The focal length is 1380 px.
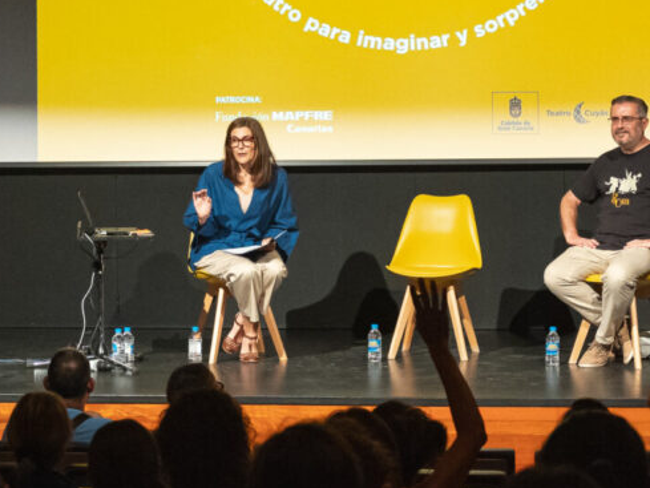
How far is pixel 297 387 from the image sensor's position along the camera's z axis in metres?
5.63

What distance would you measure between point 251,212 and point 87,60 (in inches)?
56.3

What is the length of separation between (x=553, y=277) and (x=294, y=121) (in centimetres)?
170

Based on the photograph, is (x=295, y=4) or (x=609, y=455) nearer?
(x=609, y=455)

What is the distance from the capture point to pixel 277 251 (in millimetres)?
6436

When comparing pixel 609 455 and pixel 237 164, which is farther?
pixel 237 164

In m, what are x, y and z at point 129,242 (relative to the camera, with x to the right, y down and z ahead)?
(-1.03, -0.01, 7.34)

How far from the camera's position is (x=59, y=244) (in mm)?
7371

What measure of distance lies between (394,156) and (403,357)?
46.0 inches

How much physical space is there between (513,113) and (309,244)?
1.27m

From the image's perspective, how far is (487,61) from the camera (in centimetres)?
700

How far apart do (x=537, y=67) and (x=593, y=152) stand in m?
0.52

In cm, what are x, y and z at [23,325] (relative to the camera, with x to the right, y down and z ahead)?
(-161, 43, 742)

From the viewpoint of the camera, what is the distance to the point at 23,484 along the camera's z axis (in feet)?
9.37

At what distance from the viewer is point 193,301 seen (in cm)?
736

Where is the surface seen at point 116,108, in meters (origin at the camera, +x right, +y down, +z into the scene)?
(-1.09, -0.71, 7.19)

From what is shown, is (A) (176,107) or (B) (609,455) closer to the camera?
(B) (609,455)

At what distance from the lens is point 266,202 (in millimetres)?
6428

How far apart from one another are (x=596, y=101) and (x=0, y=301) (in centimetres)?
330

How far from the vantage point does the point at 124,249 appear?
7368 mm

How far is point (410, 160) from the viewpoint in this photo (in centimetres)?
709
